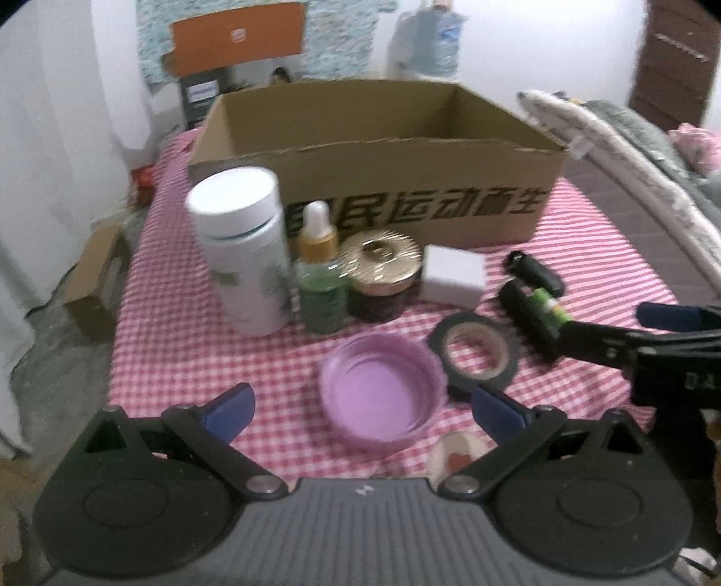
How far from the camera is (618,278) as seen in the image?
0.29 metres

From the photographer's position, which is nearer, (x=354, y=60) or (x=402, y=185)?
(x=402, y=185)

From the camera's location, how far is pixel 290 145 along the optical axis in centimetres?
37.8

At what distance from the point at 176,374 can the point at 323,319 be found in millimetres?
112

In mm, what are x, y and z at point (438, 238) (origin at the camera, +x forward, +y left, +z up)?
(281, -65, 61)

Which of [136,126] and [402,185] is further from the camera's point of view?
[136,126]

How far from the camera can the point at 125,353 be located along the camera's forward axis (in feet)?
0.69

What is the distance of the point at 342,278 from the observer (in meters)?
0.20

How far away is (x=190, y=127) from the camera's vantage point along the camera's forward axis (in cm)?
94.5

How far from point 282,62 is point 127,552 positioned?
1.27 meters

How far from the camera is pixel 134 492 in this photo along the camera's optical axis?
0.04 m

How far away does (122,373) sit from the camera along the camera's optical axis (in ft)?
0.66

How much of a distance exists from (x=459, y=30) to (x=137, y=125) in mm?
1683

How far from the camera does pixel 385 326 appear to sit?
242 millimetres

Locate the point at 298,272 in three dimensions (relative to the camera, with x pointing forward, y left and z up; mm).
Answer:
(196, 38, 21)

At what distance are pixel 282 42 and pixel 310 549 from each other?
125.5 cm

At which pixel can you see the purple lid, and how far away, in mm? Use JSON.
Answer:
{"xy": [383, 396], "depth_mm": 201}
